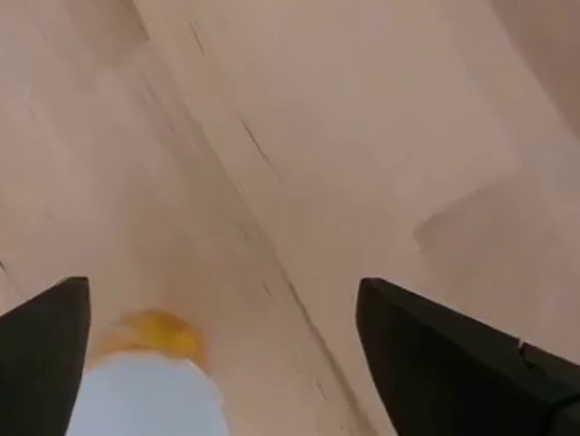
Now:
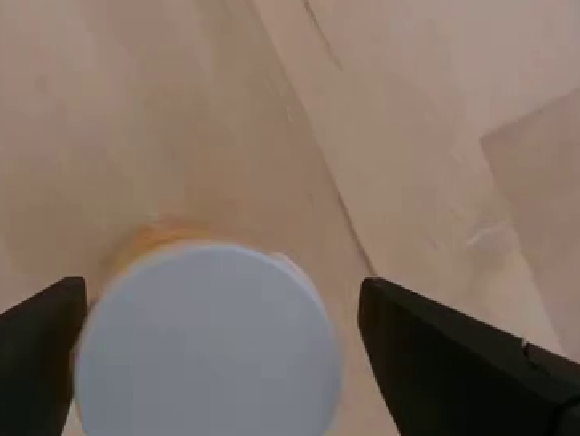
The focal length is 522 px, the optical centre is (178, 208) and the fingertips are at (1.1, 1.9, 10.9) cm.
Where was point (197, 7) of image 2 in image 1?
[162, 144]
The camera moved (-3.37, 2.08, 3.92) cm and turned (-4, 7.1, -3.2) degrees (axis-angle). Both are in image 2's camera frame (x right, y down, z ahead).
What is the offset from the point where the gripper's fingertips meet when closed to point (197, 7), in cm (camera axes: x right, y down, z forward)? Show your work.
In image 1: (162, 144)
Lens distortion: small
Corrected for the turn = (162, 144) rotated by (4, -7.1, 3.2) degrees = (101, 103)
Shift in x = 101 - 197 = -96 px
Pixels from centre = 101 - 178 = -77 px
Depth = (focal length * move right - pixels from centre * move ahead) / shift = (522 * (-3.37) - (-77) * 3.92) / (-96) = (-1759.14 - (-301.84)) / (-96) = -1457.3 / (-96) = 15.2 cm
Right of the camera = (x - centre x) * depth / focal length = (197 - 178) * 15.2 / 522 = 0.6 cm
Down from the camera = (y - centre y) * depth / focal length = (7 - 208) * 15.2 / 522 = -5.9 cm
Offset = (right, down, depth) - fingertips = (0.6, -5.9, 15.2) - (1.1, 1.9, 10.9) = (-0.5, -7.8, 4.3) cm
Would the fingertips close on that exact spot? no
